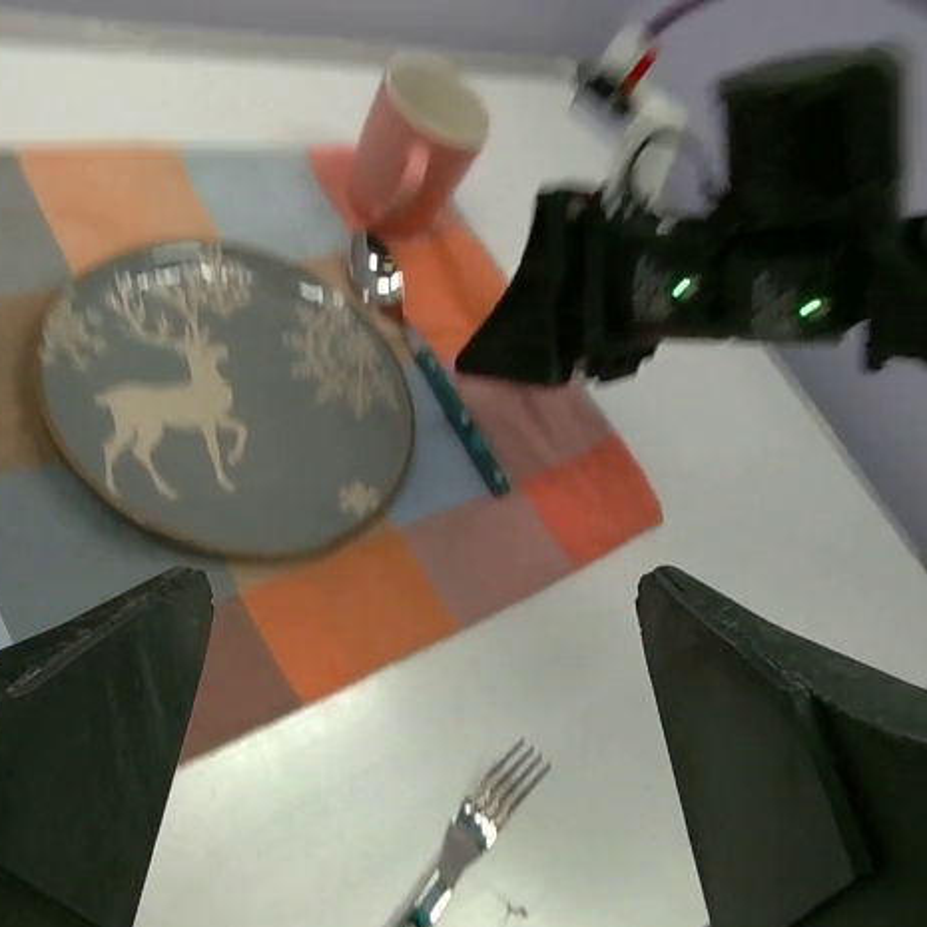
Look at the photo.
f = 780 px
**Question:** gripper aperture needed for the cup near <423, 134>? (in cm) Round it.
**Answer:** 8

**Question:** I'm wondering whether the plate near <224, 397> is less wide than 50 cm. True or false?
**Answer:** true

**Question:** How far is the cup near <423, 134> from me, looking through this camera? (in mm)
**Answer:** 509

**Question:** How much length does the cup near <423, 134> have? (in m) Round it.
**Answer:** 0.12

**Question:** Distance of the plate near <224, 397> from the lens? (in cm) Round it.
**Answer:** 45

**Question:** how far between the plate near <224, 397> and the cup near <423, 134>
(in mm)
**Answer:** 220

